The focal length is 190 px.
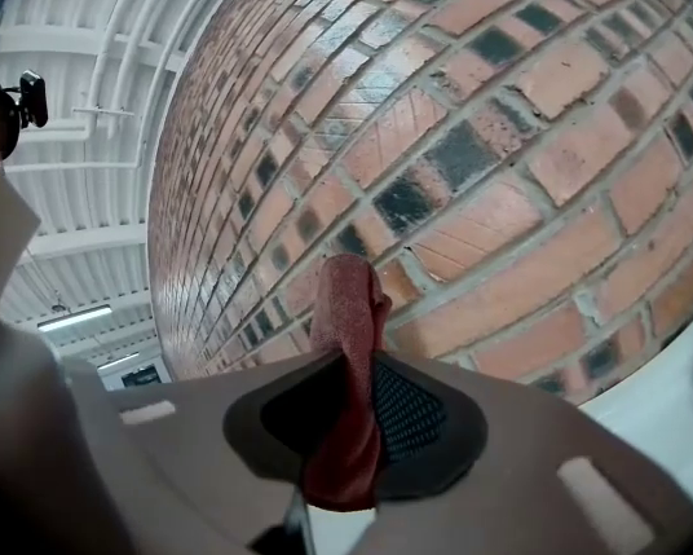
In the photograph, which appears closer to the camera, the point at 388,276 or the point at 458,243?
the point at 458,243

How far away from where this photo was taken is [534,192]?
10.6 cm

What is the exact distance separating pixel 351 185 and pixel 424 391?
0.192 m

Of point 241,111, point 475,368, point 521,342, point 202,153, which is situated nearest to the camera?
point 521,342

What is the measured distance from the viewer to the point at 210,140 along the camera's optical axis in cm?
35.7

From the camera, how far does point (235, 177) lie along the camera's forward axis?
312 mm

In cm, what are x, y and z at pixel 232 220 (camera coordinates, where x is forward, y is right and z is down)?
(34.4, -22.3, -10.5)

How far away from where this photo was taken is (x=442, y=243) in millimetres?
160

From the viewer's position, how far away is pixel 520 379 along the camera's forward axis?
145mm

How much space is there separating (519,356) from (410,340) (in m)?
0.112

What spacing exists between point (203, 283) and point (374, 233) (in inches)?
21.65

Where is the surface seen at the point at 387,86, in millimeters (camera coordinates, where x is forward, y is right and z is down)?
(142, 37, -194)

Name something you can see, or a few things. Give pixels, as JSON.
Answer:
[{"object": "cloth", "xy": [349, 366]}]

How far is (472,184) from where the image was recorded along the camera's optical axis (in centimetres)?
13.2

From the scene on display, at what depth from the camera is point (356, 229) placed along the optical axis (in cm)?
20.4

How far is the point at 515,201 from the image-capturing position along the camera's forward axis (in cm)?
11.7

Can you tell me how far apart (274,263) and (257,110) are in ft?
0.854
